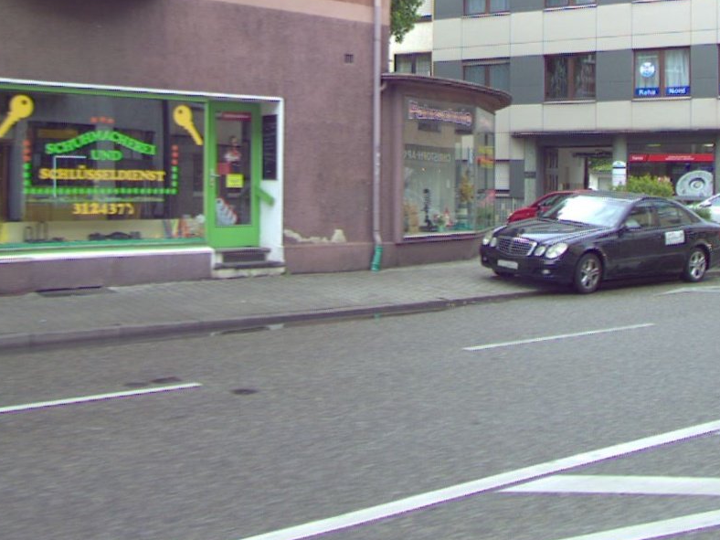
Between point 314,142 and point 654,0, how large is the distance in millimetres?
25998

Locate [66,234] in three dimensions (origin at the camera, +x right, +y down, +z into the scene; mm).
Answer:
(-4000, -451, 11953)

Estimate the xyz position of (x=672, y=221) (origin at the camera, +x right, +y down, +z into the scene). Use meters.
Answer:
(5.10, -0.80, 15.37)

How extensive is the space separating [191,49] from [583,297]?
21.1 feet

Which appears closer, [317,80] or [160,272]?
[160,272]

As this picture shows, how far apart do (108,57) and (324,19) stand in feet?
12.7

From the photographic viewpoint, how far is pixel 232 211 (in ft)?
47.2

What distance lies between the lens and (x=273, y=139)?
1380 centimetres

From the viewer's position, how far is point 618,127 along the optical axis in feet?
120

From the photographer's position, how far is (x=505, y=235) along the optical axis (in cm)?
1453

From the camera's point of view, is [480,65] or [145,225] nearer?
[145,225]

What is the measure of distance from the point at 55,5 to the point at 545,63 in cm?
3271

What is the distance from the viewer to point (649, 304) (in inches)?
469

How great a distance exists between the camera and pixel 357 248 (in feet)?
49.0

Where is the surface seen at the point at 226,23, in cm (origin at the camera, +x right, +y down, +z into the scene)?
(-200, -353, 1303)

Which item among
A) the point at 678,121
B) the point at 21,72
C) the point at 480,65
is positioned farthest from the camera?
the point at 480,65

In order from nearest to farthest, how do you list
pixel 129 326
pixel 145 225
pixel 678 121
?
pixel 129 326 → pixel 145 225 → pixel 678 121

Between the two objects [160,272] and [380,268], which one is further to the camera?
[380,268]

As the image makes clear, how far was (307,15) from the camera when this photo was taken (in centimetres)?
1399

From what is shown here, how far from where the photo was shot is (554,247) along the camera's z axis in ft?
45.6

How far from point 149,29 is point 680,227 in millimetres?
9323

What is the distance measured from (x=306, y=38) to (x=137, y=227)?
12.9 ft

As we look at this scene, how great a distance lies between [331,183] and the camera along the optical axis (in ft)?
47.7
